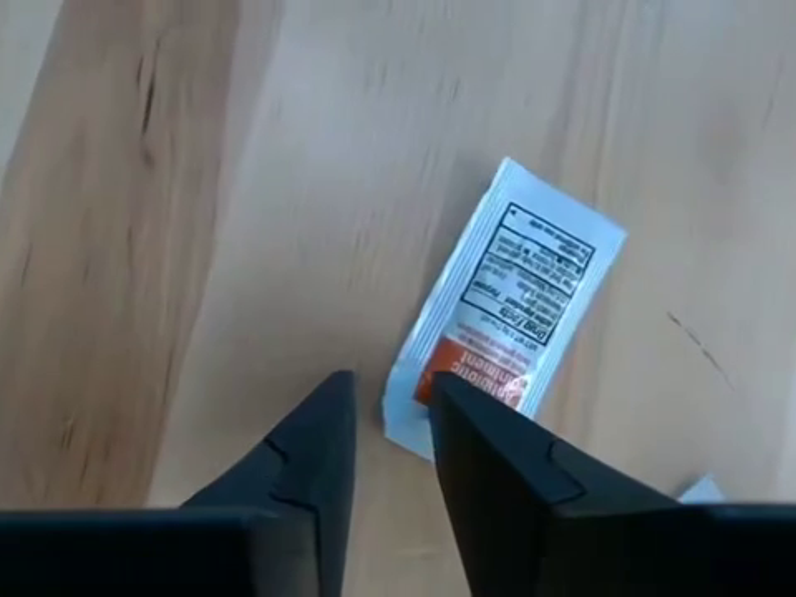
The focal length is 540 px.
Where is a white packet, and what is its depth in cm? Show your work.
Position in the image: (539, 246)
Edges: (433, 290), (559, 356)
Size in pixels = √((559 − 433)² + (356 − 290)²) = 142 px
True size ≈ 3.1 cm
Depth = focal length × true size / size in pixels = 540 × 3.1 / 142 = 11.8 cm
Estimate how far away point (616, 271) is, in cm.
12.2
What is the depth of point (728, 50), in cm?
13.1
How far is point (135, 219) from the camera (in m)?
0.111
